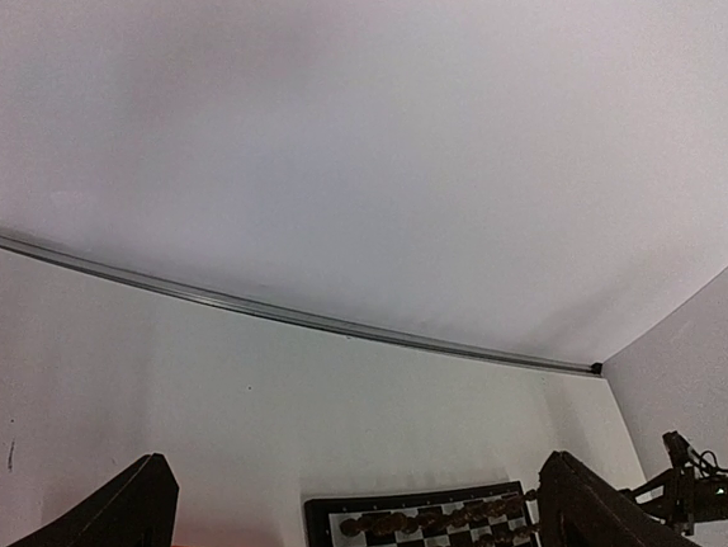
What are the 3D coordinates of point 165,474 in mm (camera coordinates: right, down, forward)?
(-49, 50, 91)

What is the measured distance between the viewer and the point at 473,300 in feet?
1.799

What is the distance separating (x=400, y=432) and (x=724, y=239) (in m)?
0.641

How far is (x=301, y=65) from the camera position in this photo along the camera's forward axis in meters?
0.282

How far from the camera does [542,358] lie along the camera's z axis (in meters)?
0.738

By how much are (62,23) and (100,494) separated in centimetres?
30.2

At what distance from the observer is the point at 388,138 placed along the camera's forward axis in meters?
0.344

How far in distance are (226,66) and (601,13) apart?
299 mm

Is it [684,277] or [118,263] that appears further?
[684,277]

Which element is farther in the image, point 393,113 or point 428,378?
point 428,378

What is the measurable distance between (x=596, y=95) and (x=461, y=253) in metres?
0.223

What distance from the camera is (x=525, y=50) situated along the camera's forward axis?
29.4cm

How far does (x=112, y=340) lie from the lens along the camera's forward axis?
333 millimetres

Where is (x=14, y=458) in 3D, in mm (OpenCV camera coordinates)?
(-256, 138, 224)

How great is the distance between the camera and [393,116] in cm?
32.8

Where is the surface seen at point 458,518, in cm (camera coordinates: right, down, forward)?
(8.8, 22.6, 34.9)

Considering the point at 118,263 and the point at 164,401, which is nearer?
the point at 164,401

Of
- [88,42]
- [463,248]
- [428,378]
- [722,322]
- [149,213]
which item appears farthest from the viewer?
[722,322]

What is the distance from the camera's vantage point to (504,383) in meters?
0.599

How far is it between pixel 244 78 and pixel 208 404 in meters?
0.270

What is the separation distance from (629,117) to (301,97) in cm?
31.9

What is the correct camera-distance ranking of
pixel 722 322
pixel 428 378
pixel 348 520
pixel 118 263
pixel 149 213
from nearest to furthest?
pixel 348 520 < pixel 149 213 < pixel 118 263 < pixel 428 378 < pixel 722 322

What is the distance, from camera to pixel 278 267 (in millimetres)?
440
